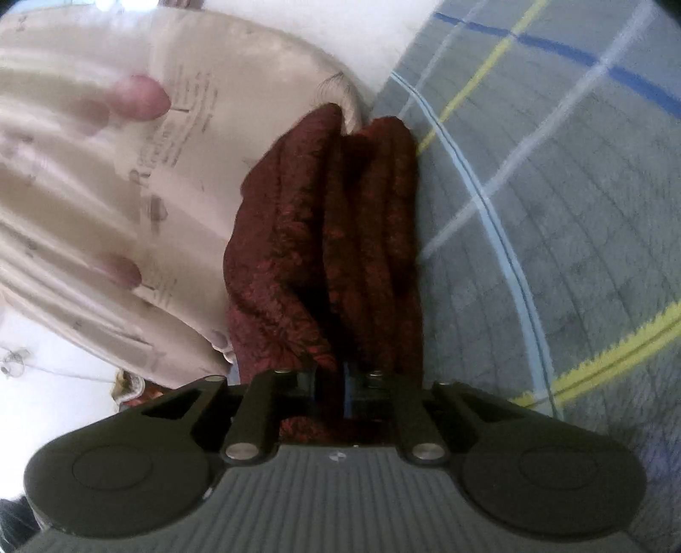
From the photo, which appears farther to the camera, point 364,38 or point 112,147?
point 112,147

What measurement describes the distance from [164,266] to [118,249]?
122 millimetres

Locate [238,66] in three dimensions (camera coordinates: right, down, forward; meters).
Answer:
(-0.142, -0.312, 0.352)

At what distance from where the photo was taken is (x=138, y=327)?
2.556 feet

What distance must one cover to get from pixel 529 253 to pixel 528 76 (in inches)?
4.53

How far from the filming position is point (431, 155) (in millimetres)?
216

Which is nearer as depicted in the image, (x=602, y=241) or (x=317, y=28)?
(x=602, y=241)

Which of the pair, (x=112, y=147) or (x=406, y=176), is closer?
(x=406, y=176)

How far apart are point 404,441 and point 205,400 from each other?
0.050 meters

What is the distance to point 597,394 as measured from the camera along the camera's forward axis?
6.7 cm

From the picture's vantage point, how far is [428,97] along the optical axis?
25.0cm

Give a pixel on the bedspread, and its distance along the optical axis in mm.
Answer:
[553, 212], 104 mm

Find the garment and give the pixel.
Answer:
(340,238)

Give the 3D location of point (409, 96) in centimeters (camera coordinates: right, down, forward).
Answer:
(7.6, -20.6, 29.2)

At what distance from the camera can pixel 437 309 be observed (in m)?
0.158

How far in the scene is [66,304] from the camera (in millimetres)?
877

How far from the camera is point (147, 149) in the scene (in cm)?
39.2

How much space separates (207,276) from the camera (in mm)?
715

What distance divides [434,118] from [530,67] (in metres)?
0.106
